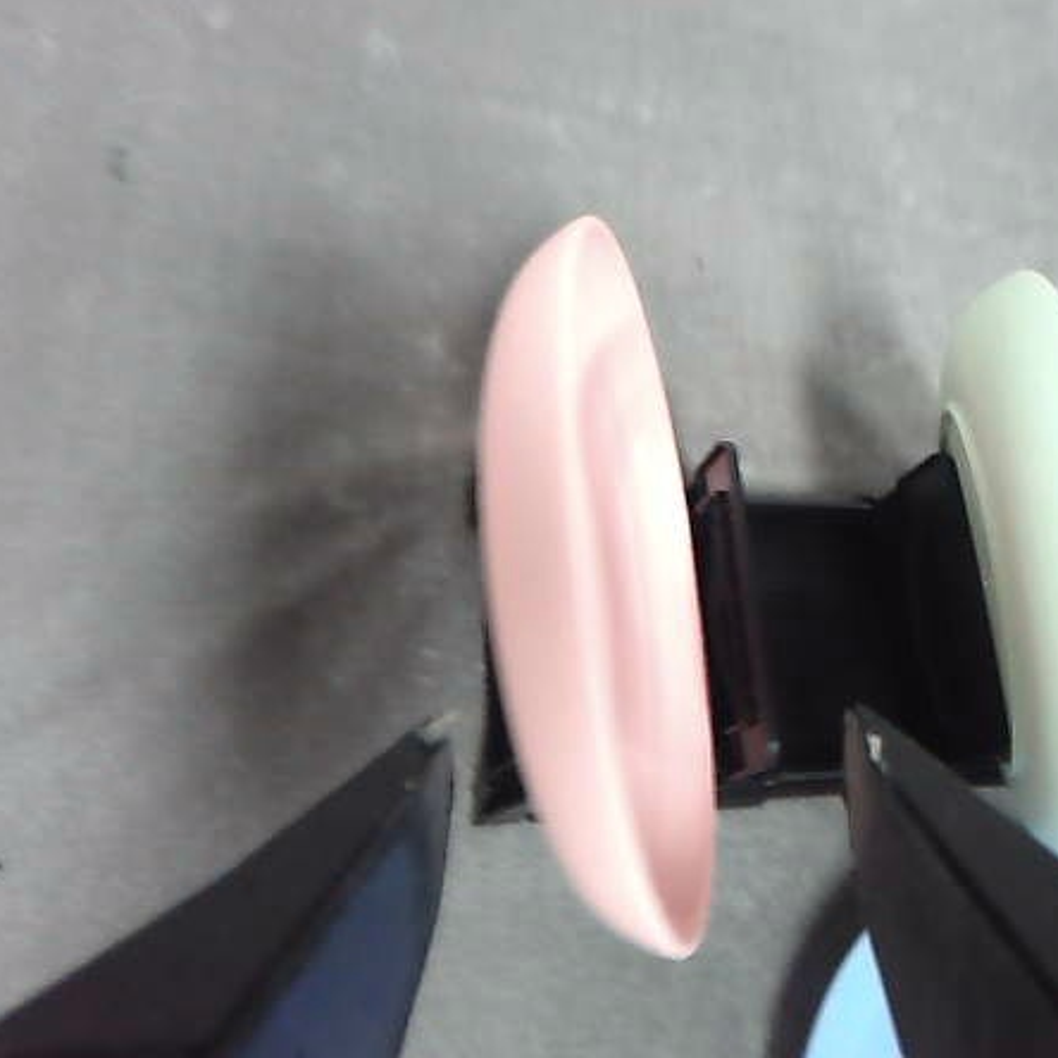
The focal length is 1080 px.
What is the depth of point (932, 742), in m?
0.392
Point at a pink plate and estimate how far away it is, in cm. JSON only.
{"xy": [582, 508], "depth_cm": 23.1}
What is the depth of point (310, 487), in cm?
38.6
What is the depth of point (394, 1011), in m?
0.102
